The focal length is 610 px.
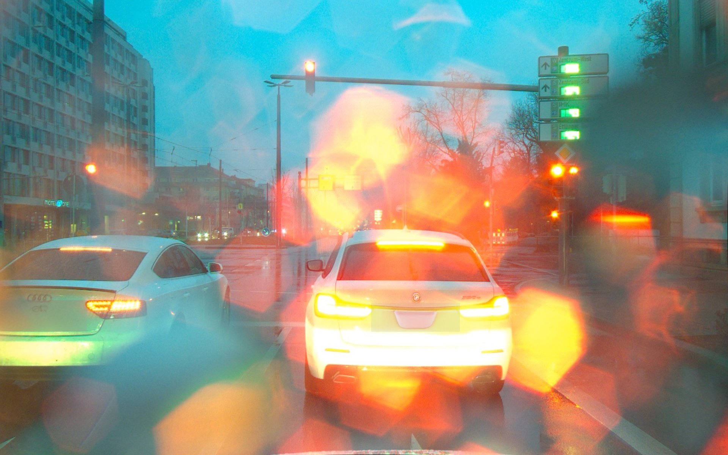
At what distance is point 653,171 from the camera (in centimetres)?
1581

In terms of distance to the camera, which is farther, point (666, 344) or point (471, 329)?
point (666, 344)

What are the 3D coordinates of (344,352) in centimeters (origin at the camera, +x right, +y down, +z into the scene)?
(-19, 91, 455)

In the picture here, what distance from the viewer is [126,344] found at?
5.05 m

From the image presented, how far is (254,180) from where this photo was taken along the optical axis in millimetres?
44349

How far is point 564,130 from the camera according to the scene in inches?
641

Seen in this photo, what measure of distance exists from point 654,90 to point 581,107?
180 cm

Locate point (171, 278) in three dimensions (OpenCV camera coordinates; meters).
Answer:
(-1.85, 0.49, 5.73)

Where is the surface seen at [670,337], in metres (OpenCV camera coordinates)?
(4.05, 1.45, 8.22)

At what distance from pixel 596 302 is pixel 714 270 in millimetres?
6374

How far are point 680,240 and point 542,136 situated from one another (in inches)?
222

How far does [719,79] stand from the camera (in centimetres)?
1613

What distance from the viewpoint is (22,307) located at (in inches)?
196

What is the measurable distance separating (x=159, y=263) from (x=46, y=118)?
81.1 meters

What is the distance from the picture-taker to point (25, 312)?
4916 millimetres

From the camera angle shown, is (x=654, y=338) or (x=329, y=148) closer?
(x=654, y=338)

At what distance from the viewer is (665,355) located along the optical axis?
25.7 ft

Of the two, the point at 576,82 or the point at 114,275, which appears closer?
the point at 114,275

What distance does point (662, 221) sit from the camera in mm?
15778

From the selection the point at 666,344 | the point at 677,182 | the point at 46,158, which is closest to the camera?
the point at 666,344

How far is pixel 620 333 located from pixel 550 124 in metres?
8.18

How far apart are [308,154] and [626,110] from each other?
54.8 meters

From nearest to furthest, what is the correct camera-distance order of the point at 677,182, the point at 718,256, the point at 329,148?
1. the point at 677,182
2. the point at 718,256
3. the point at 329,148
